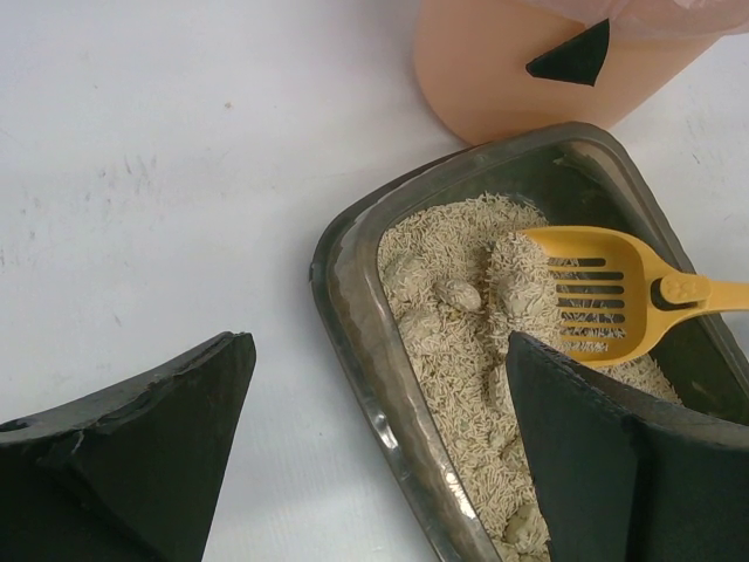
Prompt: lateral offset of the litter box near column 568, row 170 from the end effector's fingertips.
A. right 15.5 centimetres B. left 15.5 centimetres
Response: A.

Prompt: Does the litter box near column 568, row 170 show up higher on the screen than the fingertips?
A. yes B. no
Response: A.

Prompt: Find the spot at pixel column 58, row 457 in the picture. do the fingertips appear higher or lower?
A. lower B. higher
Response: B.

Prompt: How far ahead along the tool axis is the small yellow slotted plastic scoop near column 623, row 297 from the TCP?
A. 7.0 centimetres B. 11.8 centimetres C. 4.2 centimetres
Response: B.

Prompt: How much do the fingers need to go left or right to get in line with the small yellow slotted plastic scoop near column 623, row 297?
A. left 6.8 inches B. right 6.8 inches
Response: B.

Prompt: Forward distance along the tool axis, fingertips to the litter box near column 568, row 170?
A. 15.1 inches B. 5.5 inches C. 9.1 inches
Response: C.

